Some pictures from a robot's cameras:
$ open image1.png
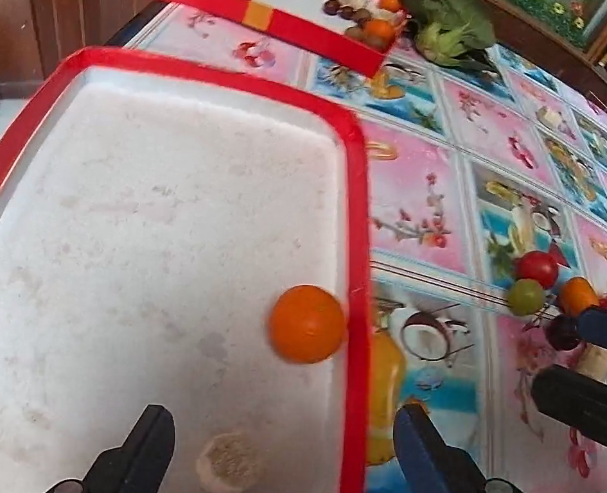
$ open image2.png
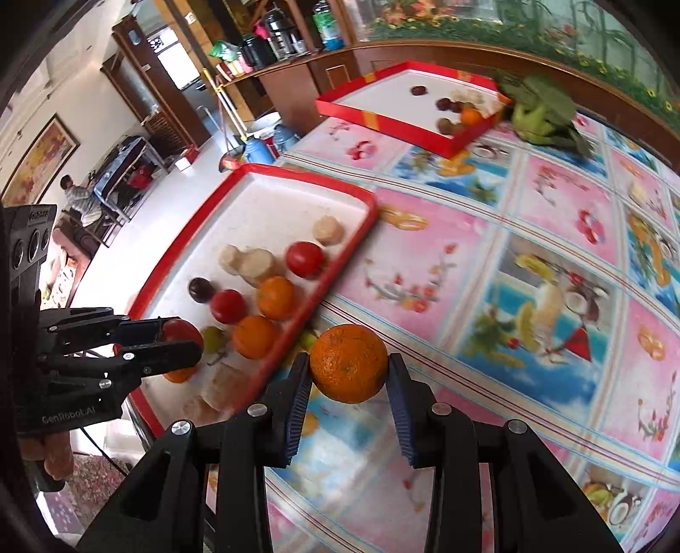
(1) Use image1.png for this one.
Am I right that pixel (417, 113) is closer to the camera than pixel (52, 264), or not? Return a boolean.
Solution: False
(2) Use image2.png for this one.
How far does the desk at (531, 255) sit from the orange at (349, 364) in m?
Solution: The orange at (349, 364) and the desk at (531, 255) are 0.187 meters apart.
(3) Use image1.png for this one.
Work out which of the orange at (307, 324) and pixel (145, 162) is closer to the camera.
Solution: Looking at the orange at (307, 324) and pixel (145, 162), the camera sits closer to the orange at (307, 324).
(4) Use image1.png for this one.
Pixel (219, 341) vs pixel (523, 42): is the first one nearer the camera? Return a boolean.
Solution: True
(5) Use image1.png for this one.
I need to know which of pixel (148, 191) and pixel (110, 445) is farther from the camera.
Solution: Of pixel (148, 191) and pixel (110, 445), the more distant from the viewpoint is pixel (148, 191).
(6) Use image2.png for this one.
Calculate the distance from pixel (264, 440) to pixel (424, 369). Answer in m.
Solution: Measured point to point, pixel (264, 440) and pixel (424, 369) are 0.131 meters apart.
